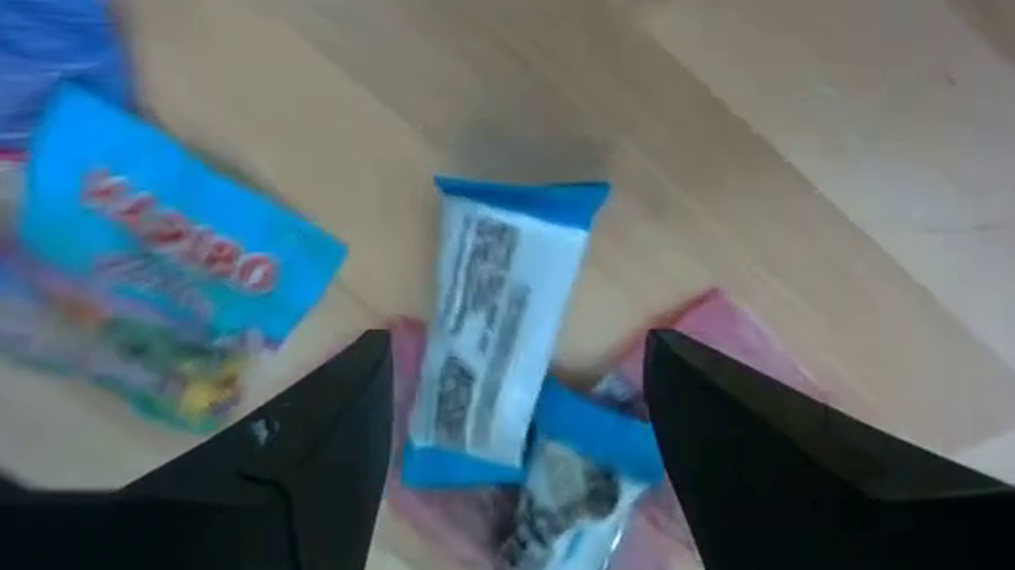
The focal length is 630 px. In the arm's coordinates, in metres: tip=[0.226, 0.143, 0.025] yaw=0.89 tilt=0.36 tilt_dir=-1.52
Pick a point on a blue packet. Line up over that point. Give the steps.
Blue packet: pixel (515, 228)
Going straight down, the gripper lands at: (558, 293)
Error right in the image ≈ -0.009 m
Error up in the image ≈ 0.012 m
Image right, in the arm's axes = (cos(yaw), sin(yaw)) = (cos(0.89), sin(0.89)) = (0.629, 0.777)
Image up, in the arm's axes = (-sin(yaw), cos(yaw)) = (-0.777, 0.629)
Move = error right × image right + error up × image up = -0.009 × (0.629, 0.777) + 0.012 × (-0.777, 0.629) = (-0.015, 0.001) m
New position = tip + move = (0.226, 0.143) + (-0.015, 0.001) = (0.211, 0.144) m
Distance to move = √((-0.015)² + 0.001²) = 0.015 m
Lined up to begin with (within 0.02 m)? 0.015 < 0.02, so yes
